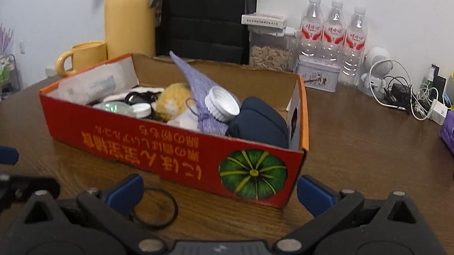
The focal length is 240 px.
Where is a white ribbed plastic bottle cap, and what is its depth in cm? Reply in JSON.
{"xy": [220, 104], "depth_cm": 25.1}
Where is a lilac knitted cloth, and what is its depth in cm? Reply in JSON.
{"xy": [200, 82], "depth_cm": 28.3}
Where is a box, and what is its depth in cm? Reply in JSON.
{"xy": [184, 157], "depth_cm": 20.8}
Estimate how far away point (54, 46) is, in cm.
101.9
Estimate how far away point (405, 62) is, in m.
0.515
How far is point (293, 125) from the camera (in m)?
0.274
